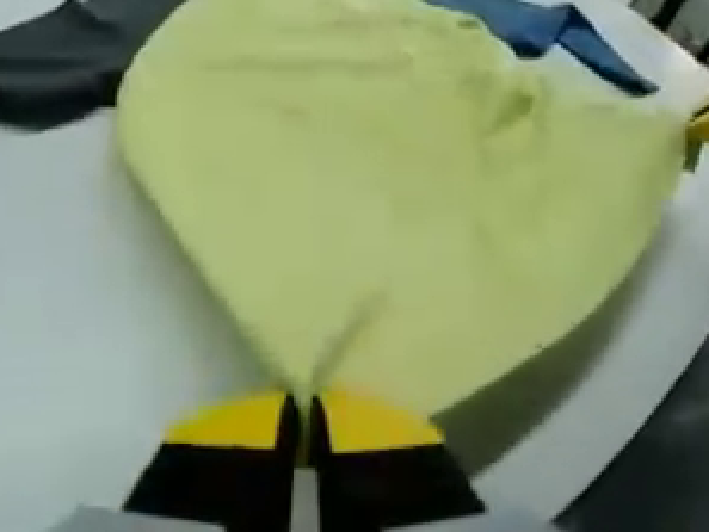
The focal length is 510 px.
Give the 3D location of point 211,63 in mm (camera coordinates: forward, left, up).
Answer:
(280, 87, 123)

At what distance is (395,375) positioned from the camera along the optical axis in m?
0.163

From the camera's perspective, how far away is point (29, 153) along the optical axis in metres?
0.229

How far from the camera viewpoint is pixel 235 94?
0.260 m

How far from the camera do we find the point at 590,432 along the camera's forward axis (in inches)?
8.52

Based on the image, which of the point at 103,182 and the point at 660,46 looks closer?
the point at 103,182

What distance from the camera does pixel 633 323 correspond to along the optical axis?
0.262 m

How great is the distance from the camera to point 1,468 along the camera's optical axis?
0.477ft

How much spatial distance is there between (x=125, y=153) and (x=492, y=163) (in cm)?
19.6

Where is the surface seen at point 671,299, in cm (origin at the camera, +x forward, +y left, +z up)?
(28.1, -20.6, -3.0)

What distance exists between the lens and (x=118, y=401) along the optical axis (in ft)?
0.579

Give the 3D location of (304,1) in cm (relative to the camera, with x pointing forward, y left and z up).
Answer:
(36.6, 3.7, 21.3)

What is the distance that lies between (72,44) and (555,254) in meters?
0.329

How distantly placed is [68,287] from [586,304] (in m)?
0.228

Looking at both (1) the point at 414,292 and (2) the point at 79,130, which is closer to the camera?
(1) the point at 414,292

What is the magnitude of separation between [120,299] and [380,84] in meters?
0.198

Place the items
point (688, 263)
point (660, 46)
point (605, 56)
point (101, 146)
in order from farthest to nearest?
point (660, 46), point (605, 56), point (688, 263), point (101, 146)

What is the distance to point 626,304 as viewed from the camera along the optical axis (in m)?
0.270

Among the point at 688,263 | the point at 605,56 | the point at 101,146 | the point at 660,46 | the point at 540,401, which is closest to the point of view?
the point at 540,401

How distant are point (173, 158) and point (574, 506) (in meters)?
0.245

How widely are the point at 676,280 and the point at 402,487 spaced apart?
29.9cm

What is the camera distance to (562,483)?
0.653 feet
